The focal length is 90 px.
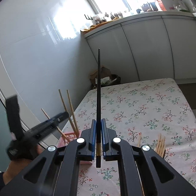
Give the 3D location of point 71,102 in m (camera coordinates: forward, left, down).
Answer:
(0.260, 0.078, 0.013)

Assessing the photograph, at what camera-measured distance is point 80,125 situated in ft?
1.391

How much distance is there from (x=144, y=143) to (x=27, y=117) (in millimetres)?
436

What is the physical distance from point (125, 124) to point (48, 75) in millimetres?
518

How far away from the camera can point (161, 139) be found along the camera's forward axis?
21.4 centimetres

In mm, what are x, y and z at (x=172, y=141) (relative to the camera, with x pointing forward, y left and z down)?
(187, -223, 127)

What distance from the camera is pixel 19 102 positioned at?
270 millimetres

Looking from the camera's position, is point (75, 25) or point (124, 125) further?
point (75, 25)

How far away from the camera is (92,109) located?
1.599ft

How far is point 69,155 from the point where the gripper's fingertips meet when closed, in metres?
0.076

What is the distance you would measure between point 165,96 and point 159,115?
11.7 centimetres

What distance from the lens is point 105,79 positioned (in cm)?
73.0

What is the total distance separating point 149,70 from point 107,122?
2.383 feet

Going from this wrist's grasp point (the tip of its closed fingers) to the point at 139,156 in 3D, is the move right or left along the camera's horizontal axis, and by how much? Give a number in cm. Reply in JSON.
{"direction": "right", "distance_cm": 3.1}

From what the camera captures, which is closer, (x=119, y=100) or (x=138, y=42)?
(x=119, y=100)

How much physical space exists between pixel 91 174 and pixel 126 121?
0.233m

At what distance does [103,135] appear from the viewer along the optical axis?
85 millimetres

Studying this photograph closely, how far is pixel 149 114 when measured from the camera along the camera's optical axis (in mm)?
312

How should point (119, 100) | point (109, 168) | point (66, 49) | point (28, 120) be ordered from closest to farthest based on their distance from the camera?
point (109, 168) → point (28, 120) → point (119, 100) → point (66, 49)

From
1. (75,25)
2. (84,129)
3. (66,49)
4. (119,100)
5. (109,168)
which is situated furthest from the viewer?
(75,25)

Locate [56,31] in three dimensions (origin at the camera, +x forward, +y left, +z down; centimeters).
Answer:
(54.1, 33.1, -52.6)

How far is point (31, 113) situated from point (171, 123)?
0.533 metres

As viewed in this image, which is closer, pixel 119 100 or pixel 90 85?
pixel 119 100

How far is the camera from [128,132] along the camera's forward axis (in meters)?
0.294

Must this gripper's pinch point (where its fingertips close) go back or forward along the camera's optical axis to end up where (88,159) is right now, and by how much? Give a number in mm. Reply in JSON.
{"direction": "back", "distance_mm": 66}

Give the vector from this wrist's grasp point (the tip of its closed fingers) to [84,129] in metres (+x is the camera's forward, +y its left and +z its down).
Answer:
(0.266, 0.062, 0.099)

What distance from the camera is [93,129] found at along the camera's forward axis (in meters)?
0.094
